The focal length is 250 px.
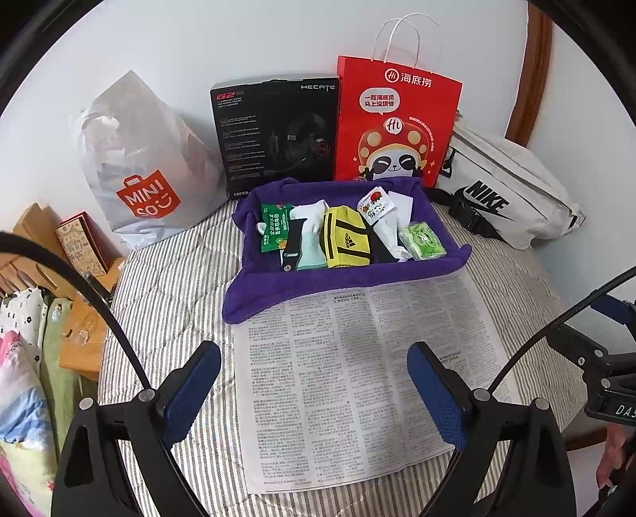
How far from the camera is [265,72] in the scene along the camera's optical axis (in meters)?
0.32

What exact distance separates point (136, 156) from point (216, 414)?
350mm

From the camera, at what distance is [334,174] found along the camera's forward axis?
1.472 feet

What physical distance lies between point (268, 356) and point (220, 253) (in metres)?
0.20

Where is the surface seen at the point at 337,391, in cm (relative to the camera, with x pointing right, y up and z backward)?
(2.7, -13.4, -25.8)

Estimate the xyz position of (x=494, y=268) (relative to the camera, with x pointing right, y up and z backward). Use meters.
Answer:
(0.345, 0.013, -0.372)

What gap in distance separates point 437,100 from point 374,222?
0.27 metres

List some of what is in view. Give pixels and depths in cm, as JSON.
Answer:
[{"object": "metal stud", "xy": [287, 268], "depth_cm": 33.5}, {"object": "striped bed cover", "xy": [166, 279], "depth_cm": 35.2}, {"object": "purple cloth tray", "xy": [255, 293], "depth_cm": 31.0}]

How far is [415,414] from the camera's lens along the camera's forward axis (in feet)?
0.78

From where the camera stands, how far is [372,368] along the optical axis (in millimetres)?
275

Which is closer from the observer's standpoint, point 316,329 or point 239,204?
point 316,329

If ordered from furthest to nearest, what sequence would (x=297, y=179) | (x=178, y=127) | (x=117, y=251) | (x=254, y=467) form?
1. (x=117, y=251)
2. (x=297, y=179)
3. (x=178, y=127)
4. (x=254, y=467)

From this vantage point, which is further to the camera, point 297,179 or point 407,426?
point 297,179

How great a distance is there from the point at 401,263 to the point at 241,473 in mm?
339

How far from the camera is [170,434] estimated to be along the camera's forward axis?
57 mm

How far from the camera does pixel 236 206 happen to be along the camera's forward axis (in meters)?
0.45

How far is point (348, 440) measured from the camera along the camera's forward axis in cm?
22.3

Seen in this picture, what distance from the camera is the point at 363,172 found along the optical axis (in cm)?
43.7
